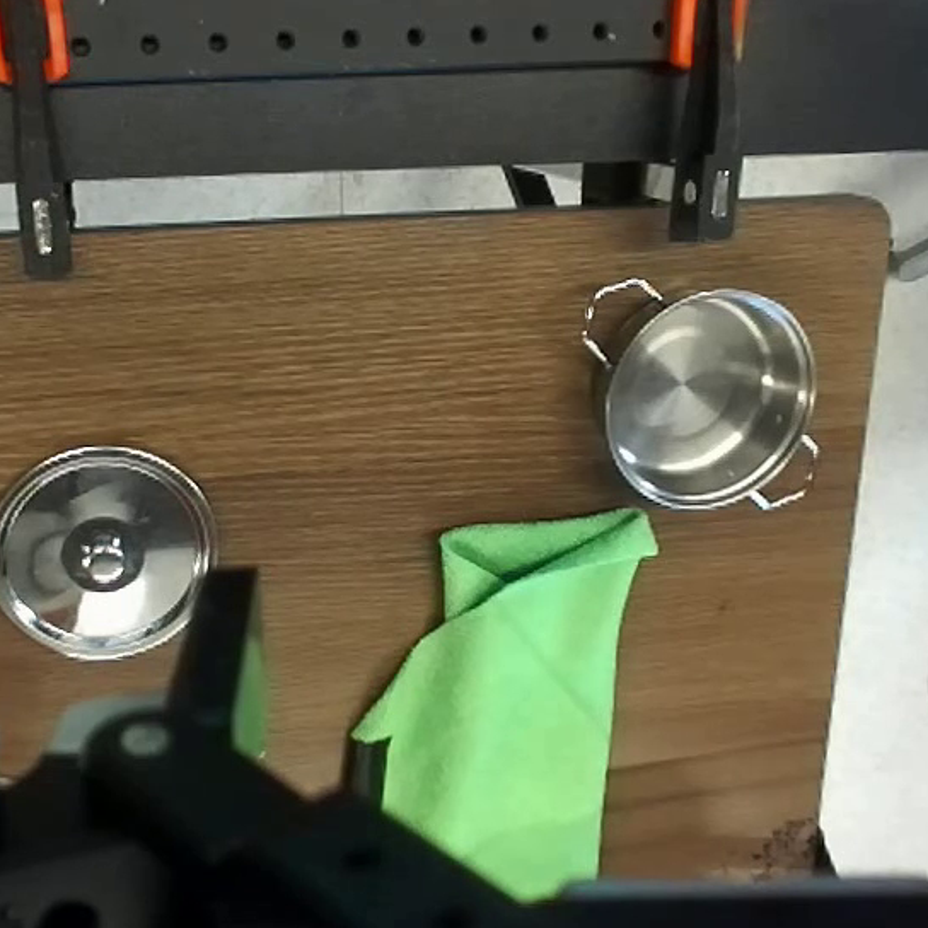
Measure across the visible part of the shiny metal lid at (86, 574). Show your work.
Actual size ≈ 9.5 cm
Edges: (51, 645), (146, 455)
Size in the image = sqrt((146 - 51)^2 + (645 - 455)^2) = 212 px
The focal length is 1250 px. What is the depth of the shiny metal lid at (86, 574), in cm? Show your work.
Depth = focal length * actual size / size in the image = 1250 * 9.5 / 212 = 56.0 cm
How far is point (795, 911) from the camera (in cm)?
9.6
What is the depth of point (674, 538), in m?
0.585
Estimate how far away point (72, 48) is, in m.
0.457
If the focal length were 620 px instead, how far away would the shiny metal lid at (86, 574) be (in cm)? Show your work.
Depth = focal length * actual size / size in the image = 620 * 9.5 / 212 = 27.8 cm
